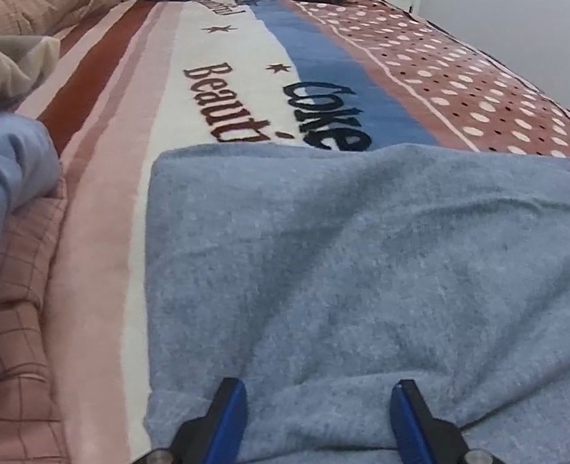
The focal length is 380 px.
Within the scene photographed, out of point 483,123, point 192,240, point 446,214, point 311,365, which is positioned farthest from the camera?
point 483,123

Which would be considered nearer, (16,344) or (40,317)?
(16,344)

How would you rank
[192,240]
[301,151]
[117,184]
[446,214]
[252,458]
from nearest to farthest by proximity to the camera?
[252,458] → [192,240] → [446,214] → [301,151] → [117,184]

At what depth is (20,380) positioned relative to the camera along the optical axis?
10.5cm

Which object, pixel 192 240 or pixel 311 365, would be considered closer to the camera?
pixel 311 365

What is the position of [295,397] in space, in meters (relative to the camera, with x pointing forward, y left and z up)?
(0.115, -0.003, -0.054)

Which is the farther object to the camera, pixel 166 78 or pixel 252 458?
pixel 166 78

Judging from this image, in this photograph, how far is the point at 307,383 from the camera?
0.119 m

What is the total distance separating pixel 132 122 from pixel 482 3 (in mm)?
2382

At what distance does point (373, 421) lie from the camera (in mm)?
102

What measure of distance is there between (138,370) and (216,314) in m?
0.047

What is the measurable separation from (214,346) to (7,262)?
108 mm

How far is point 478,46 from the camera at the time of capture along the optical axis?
1916mm

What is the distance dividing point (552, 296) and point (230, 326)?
0.144 m

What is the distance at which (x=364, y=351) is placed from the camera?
0.414 feet

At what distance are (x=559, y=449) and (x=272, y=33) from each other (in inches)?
22.60

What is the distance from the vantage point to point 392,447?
0.097 meters

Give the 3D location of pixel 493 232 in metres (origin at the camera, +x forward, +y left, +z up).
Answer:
(0.165, -0.102, 0.003)

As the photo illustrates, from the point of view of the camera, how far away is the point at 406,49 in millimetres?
488

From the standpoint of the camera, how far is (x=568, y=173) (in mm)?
202

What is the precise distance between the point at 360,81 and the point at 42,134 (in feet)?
0.981

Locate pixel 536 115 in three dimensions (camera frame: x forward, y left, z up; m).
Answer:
(0.354, -0.288, 0.151)

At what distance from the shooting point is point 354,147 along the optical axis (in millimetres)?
262
